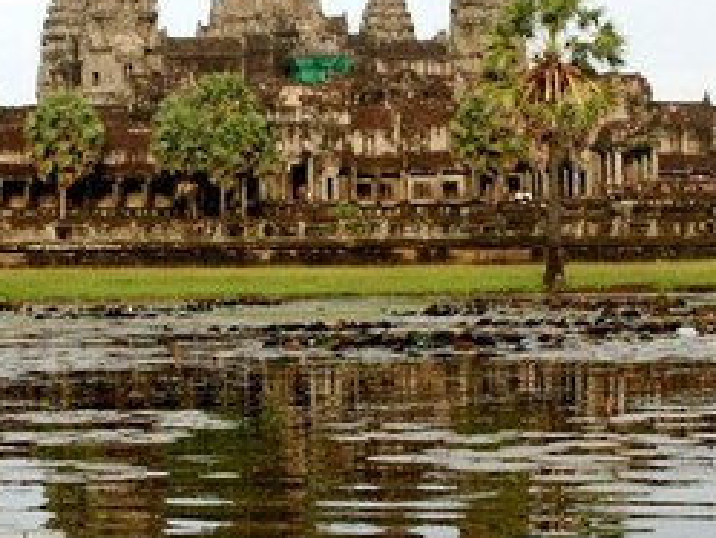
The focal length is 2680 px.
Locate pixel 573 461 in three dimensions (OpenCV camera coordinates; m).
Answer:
(1.77, 1.58, 22.08)

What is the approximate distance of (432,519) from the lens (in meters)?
18.1

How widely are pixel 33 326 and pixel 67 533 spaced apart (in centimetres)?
3353

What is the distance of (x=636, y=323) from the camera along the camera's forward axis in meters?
47.2

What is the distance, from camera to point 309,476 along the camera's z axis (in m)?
21.0

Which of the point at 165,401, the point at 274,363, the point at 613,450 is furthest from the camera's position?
the point at 274,363

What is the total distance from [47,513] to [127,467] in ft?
10.8

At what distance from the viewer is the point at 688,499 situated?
1938 cm

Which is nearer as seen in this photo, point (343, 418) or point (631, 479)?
point (631, 479)

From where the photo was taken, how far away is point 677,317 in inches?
1932

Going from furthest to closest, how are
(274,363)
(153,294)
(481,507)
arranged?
(153,294) → (274,363) → (481,507)

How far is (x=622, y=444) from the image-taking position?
23711 millimetres

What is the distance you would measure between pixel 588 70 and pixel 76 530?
55953 mm

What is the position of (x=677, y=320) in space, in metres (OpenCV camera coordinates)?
(5.63, 0.92, 47.62)

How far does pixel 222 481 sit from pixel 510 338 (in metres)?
21.6

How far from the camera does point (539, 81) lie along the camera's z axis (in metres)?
71.3

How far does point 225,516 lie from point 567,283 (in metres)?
51.9

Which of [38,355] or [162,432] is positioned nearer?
[162,432]

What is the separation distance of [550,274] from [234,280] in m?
10.7

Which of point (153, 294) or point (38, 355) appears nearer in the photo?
point (38, 355)

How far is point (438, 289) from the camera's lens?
6688cm

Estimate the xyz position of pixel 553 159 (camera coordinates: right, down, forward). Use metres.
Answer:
(5.10, -2.85, 70.37)

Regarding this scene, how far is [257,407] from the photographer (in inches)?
1119
